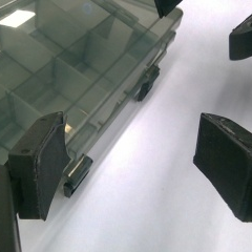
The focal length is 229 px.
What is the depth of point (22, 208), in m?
0.075
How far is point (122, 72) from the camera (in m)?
0.215
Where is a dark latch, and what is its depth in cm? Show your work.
Location: (77, 174)
Edge pixels: (63, 190), (87, 156)
Size in the image = sqrt((87 - 63)^2 + (190 - 156)^2) = 42 px
Real size ≈ 2.8 cm
Distance from the camera = focal length * real size / size in the image = 229 * 2.8 / 42 = 15.3 cm
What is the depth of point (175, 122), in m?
0.233
